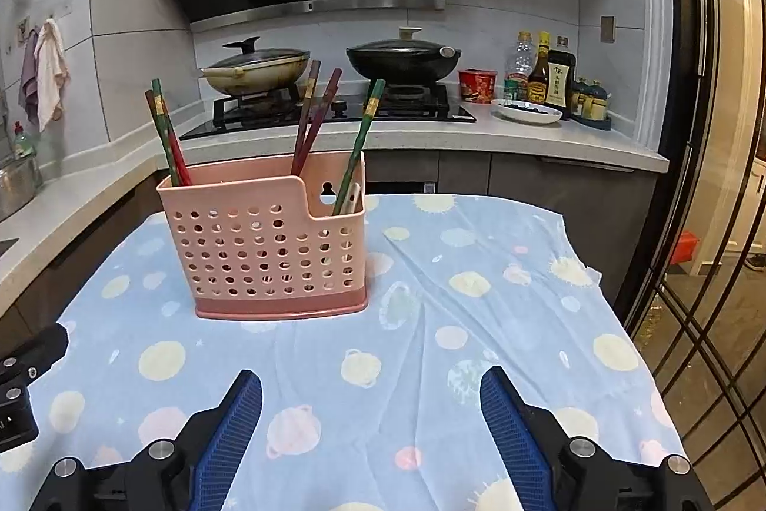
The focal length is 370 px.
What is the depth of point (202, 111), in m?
1.184
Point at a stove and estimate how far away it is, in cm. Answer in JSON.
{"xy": [403, 103], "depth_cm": 91.2}
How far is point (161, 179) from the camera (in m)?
0.793
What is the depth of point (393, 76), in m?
0.853
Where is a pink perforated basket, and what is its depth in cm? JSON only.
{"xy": [262, 249], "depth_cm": 31.3}
